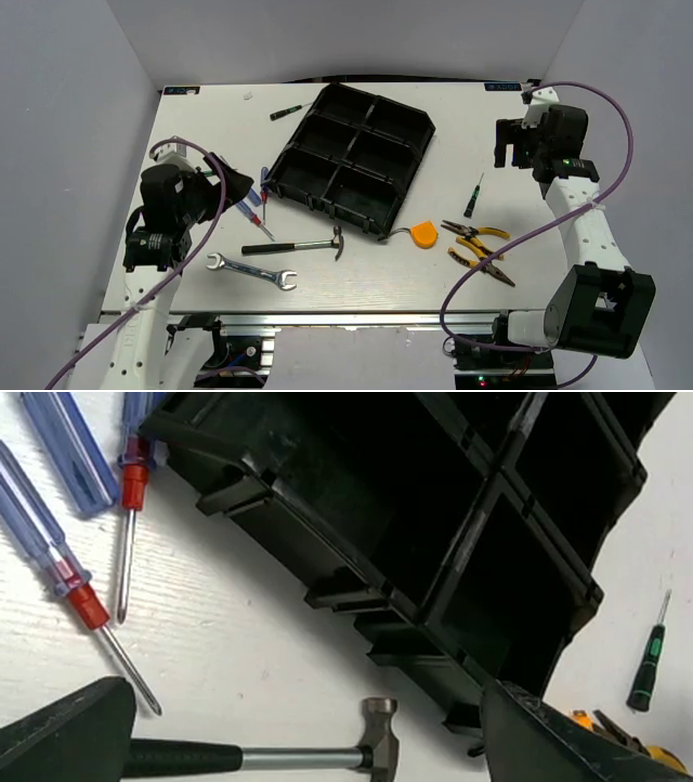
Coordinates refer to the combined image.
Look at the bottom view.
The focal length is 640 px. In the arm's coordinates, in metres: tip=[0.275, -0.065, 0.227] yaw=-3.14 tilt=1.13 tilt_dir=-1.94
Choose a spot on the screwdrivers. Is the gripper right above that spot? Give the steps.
Screwdrivers: at (47, 542)
Going straight down, the gripper lands at: (58, 696)
Offset right in the image: about -0.013 m
Offset up in the image: about 0.073 m
Image right, in the arm's axes = (cos(yaw), sin(yaw)) = (cos(-3.14), sin(-3.14)) = (-1.000, -0.002)
Image up, in the arm's axes = (-sin(yaw), cos(yaw)) = (0.002, -1.000)
Move = offset right * image right + offset up * image up = -0.013 * (-1.000, -0.002) + 0.073 * (0.002, -1.000) = (0.013, -0.073) m
Target = tip + move = (0.275, -0.065) + (0.013, -0.073) = (0.288, -0.138) m
Distance to move = sqrt(0.013^2 + (-0.073)^2) = 0.074 m
Lined up (within 0.02 m)? 0.074 >= 0.02, so no
